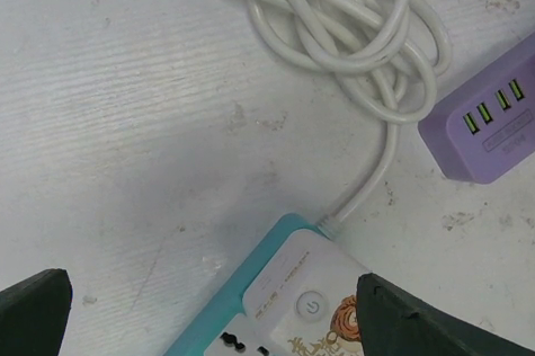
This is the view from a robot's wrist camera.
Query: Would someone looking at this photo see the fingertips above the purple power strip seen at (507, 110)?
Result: no
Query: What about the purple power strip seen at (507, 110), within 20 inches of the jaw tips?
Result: yes
